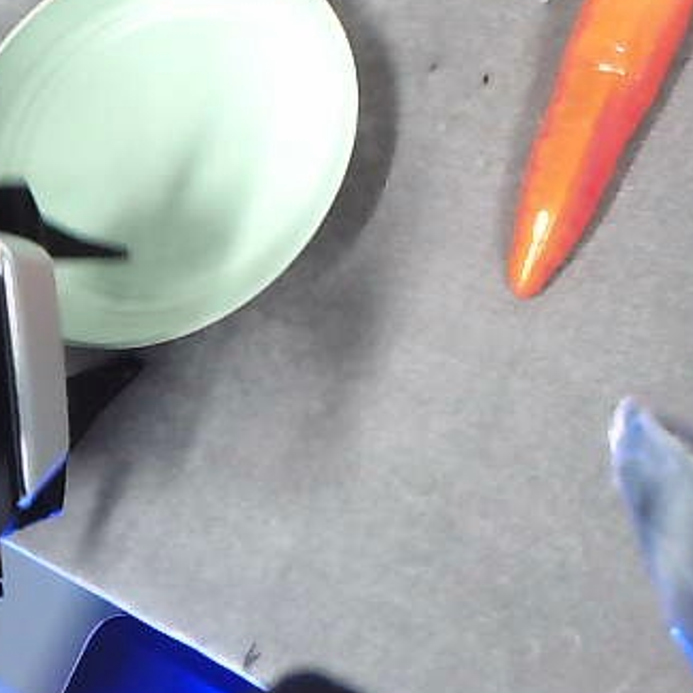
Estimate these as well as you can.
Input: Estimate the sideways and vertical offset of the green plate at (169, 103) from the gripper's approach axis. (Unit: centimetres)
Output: Aligning the claw with the green plate at (169, 103) in the gripper frame takes 5.7 cm to the left and 3.2 cm down.
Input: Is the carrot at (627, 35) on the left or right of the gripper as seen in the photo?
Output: From what I can see, right.
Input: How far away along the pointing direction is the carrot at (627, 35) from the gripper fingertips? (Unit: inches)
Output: 9.6 in or so.
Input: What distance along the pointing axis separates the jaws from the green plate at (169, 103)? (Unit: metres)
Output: 0.334 m forward.
